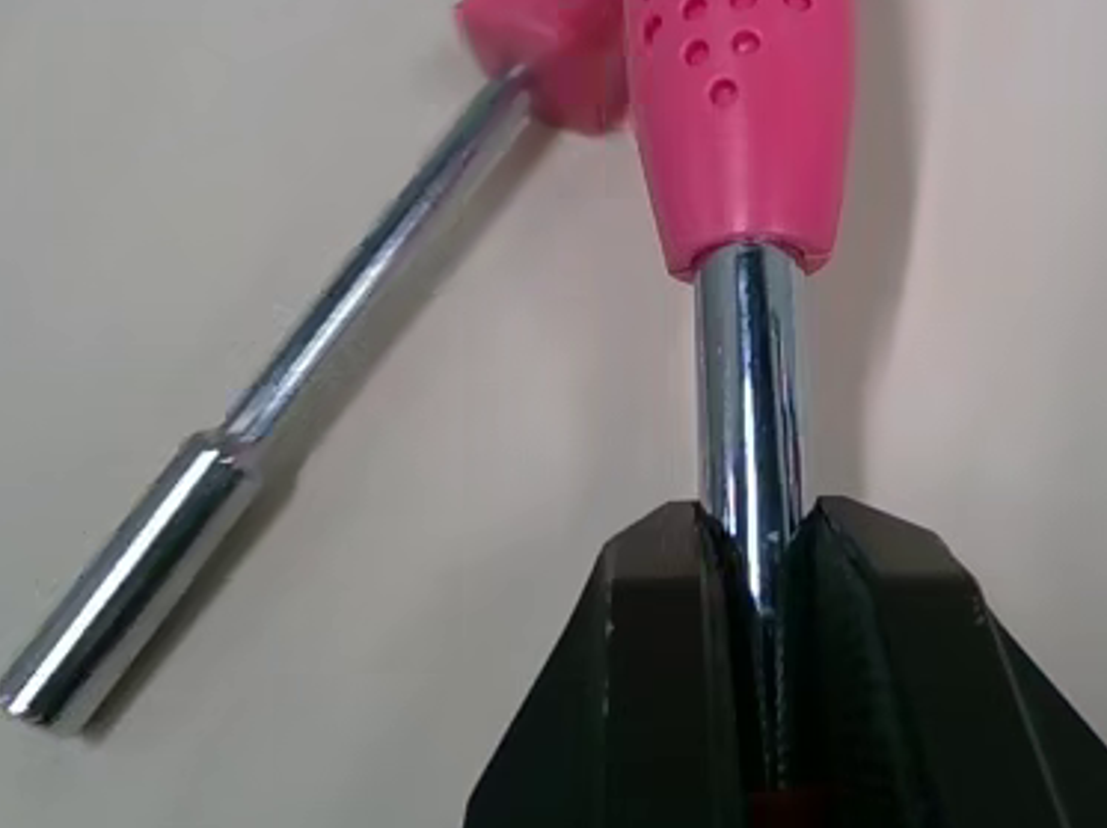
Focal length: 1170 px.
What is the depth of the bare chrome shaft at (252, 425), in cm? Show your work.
Actual size ≈ 8.5 cm
Endpoints: (28, 721), (520, 73)
Apparent size = √((520 - 28)² + (721 - 73)²) = 814 px
Depth = focal length × actual size / apparent size = 1170 × 8.5 / 814 = 12.2 cm
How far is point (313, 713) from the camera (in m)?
0.114
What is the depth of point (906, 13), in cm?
14.0
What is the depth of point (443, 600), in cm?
11.6
